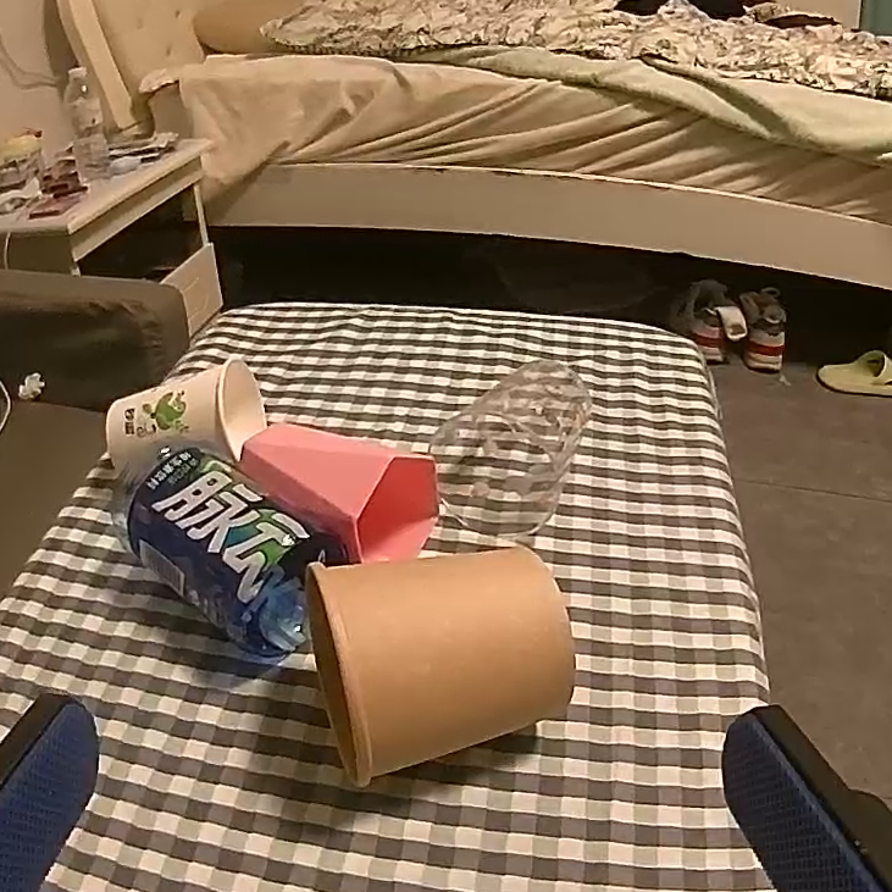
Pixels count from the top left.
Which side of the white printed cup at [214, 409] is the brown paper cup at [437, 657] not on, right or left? left
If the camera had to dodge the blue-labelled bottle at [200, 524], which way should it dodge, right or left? right
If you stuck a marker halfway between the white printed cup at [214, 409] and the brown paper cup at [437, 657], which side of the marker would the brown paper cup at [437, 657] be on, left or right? right
